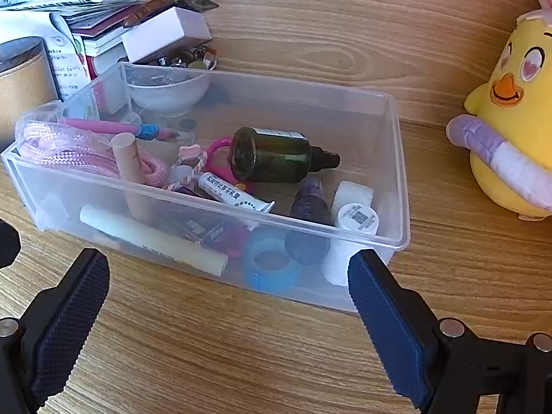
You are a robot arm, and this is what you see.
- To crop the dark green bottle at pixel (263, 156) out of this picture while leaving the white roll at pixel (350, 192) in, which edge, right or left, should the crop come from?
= left
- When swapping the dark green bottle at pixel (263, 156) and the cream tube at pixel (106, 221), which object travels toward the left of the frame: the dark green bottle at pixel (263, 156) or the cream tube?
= the dark green bottle
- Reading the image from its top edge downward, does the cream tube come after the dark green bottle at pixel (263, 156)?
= yes
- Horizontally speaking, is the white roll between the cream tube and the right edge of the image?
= yes
